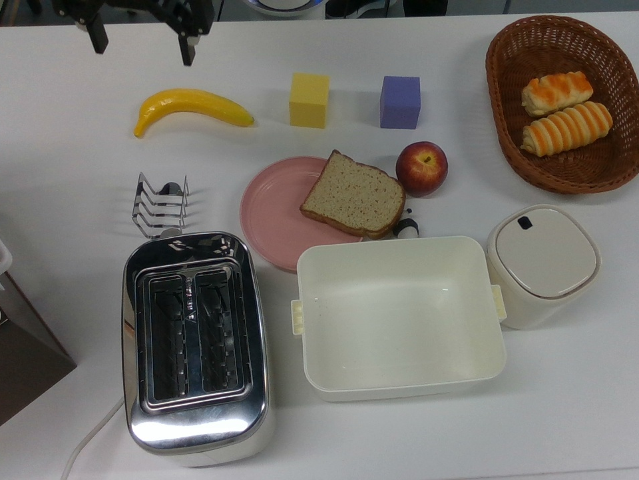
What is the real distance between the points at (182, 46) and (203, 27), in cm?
3.8
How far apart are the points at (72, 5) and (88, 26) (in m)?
0.02
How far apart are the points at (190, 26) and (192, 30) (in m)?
0.005
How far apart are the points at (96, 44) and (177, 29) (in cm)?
9.6
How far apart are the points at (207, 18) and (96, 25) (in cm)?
11.7
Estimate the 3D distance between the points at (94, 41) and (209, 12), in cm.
12.6
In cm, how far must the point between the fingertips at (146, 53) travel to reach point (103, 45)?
4.4
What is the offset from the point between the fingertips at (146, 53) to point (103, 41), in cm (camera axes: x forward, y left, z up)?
-0.3, 4.3, 1.2
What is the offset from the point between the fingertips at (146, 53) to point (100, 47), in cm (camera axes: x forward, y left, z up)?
-0.8, 4.4, 0.4
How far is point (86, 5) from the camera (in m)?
0.55
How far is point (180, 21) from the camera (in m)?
0.56
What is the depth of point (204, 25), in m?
0.56
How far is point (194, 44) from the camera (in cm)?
58.9
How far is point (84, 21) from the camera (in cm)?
57.6
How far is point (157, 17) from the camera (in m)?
0.55
